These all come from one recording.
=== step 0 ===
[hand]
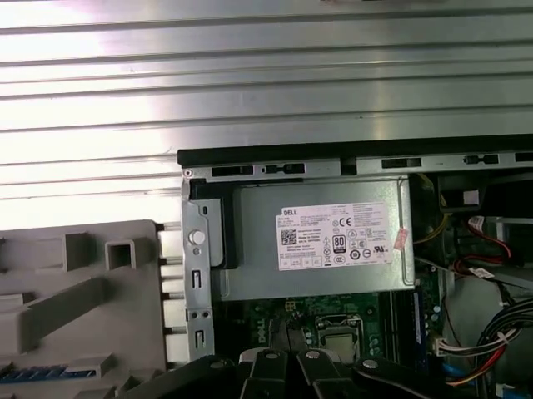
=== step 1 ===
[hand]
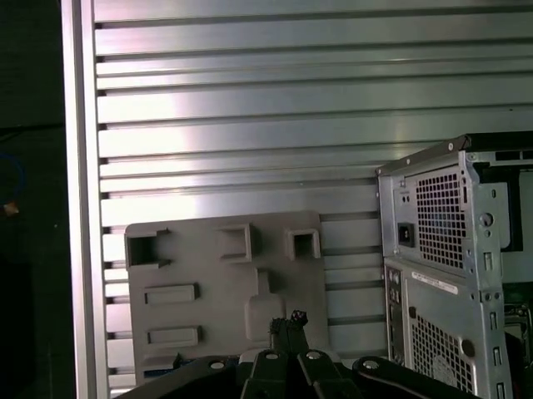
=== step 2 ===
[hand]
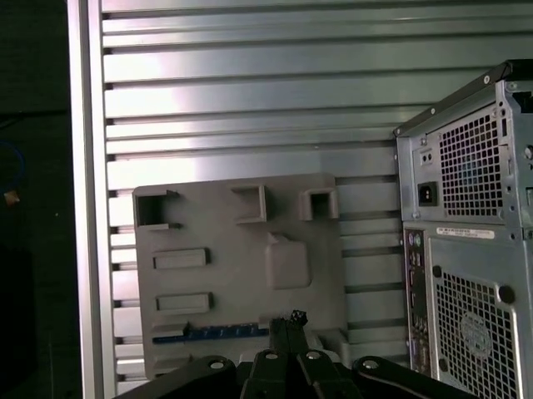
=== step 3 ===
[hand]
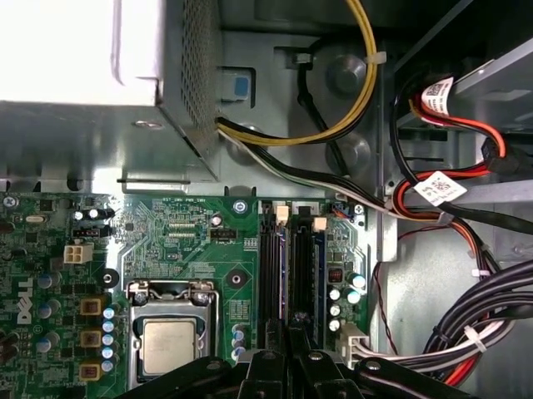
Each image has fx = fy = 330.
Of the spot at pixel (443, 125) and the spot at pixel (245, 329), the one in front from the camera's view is the spot at pixel (443, 125).
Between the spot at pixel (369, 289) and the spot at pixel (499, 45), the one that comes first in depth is the spot at pixel (499, 45).
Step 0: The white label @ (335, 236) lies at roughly 23 cm from the camera.
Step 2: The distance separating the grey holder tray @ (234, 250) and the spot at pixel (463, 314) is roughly 21 cm.
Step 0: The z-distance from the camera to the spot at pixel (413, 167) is 22 cm.
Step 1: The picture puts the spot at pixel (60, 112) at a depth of 119 cm.
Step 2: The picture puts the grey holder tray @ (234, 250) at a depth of 35 cm.
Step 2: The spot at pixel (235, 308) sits 35 cm from the camera.
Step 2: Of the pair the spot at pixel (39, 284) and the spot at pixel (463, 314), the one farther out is the spot at pixel (39, 284).
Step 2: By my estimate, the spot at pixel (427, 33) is 37 cm from the camera.
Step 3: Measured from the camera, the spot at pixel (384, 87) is 21 cm away.
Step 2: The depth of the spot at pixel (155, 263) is 34 cm.
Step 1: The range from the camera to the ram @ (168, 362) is 34 cm.
